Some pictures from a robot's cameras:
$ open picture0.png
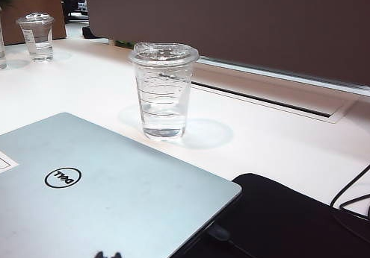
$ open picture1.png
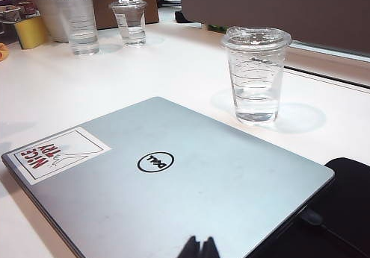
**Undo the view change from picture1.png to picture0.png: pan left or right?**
left

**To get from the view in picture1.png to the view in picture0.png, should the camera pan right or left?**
right

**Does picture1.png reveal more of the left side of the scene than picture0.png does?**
yes

